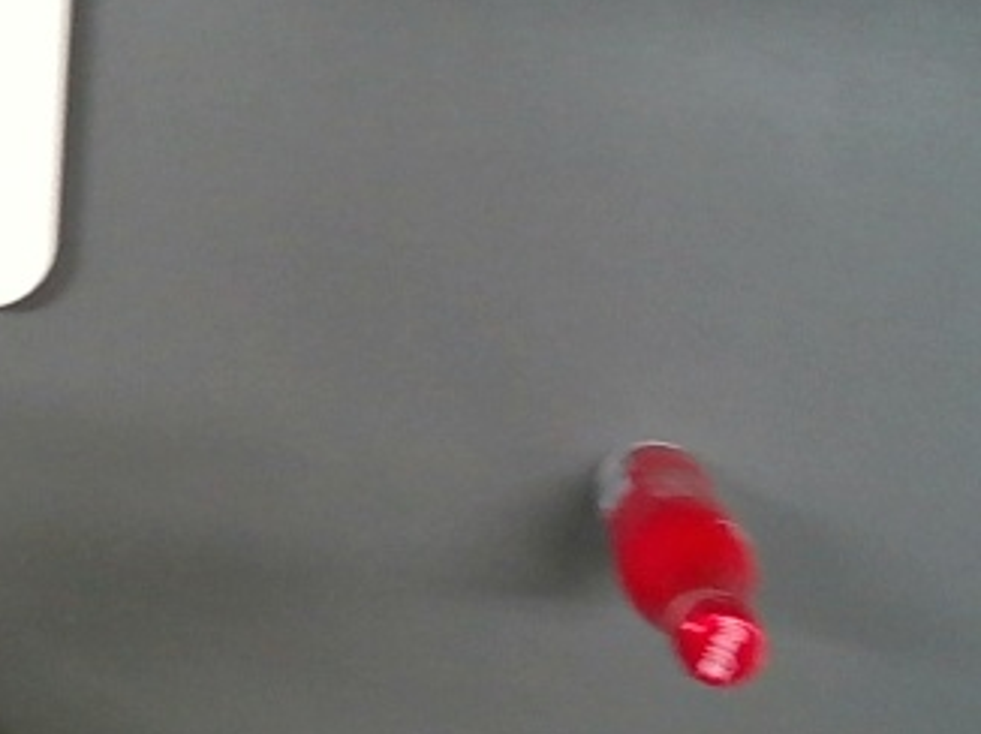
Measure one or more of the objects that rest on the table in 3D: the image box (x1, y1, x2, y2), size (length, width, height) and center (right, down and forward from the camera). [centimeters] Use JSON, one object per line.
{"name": "red bottle", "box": [599, 442, 767, 686], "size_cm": [4.6, 4.1, 18.6], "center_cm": [7.3, 6.8, 48.1]}

